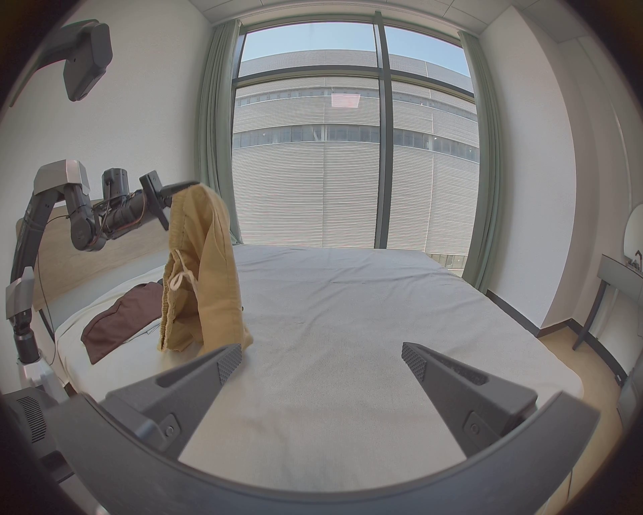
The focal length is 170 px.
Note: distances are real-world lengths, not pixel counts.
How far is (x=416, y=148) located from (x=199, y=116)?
1.964 metres

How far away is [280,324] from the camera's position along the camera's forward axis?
1.701 ft

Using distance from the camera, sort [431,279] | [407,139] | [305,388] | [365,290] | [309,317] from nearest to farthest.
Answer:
[305,388]
[309,317]
[365,290]
[431,279]
[407,139]

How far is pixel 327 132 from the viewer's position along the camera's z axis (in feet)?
4.281

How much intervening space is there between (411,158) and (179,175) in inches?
76.21

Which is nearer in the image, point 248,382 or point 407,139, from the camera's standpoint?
point 248,382

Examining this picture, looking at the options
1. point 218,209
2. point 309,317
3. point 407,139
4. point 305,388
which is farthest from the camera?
point 407,139

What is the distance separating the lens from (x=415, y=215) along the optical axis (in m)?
1.368

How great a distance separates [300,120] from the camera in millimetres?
1277

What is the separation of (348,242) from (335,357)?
1.260 meters

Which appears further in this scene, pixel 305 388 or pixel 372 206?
pixel 372 206

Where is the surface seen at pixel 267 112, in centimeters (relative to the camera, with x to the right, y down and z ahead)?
(-48.8, -131.5, 125.6)

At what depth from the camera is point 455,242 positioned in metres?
1.380

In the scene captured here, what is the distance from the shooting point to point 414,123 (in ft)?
3.755

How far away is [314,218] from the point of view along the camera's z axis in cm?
152.1

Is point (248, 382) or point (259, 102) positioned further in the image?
point (259, 102)

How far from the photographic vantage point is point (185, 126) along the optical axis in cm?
102.8

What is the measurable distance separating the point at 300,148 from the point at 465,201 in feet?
5.127

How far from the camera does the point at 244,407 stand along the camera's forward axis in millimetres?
260

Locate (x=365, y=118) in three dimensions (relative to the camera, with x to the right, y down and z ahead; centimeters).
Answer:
(39.1, -122.4, 125.2)

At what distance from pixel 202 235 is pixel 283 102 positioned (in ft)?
5.503

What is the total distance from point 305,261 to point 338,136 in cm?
111.0

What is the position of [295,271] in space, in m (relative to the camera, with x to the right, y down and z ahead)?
(-0.137, 0.075, 0.937)
